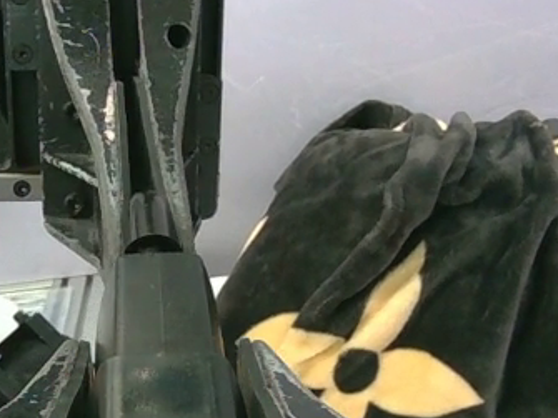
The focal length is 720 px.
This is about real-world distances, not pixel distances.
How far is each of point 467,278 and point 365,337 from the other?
7.5cm

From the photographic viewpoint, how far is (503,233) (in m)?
0.49

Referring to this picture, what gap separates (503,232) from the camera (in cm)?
48.8

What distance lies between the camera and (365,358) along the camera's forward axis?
0.49 metres

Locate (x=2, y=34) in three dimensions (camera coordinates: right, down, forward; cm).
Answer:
(-12.5, -7.9, 31.8)

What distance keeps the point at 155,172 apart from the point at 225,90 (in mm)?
578

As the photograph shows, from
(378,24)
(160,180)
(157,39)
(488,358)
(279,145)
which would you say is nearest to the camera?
(160,180)

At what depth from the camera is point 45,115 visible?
0.23m

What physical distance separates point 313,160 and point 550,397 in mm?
278

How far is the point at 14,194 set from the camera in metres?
0.24

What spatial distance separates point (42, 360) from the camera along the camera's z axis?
0.48m

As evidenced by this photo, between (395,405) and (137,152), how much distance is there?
0.35m

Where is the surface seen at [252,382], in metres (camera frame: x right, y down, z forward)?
(-0.005, 0.029, 0.118)

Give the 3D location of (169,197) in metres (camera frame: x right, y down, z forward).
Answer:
(-0.027, -0.003, 0.174)

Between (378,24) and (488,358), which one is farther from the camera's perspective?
(378,24)

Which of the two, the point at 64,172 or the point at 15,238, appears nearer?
the point at 64,172

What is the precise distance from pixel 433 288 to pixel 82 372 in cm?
39.5

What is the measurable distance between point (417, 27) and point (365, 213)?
275 millimetres

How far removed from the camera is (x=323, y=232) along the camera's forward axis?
55.2cm

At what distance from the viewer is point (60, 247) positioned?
0.81m

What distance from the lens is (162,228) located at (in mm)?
159

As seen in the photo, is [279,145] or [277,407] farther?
[279,145]

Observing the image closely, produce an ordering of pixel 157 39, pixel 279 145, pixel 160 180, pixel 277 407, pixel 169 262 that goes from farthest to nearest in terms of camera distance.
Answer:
pixel 279 145 > pixel 157 39 > pixel 160 180 > pixel 169 262 > pixel 277 407
